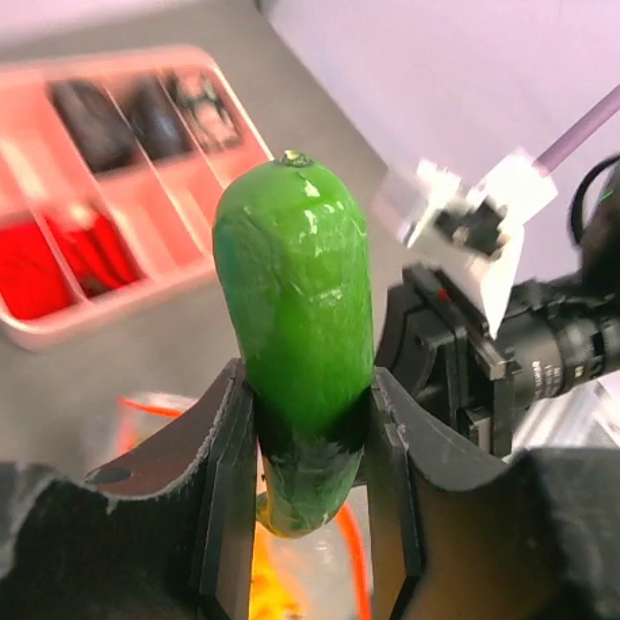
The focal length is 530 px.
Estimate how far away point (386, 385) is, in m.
0.12
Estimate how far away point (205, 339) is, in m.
0.55
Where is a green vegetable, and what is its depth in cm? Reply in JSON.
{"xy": [290, 229], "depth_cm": 9.8}
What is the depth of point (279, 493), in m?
0.14
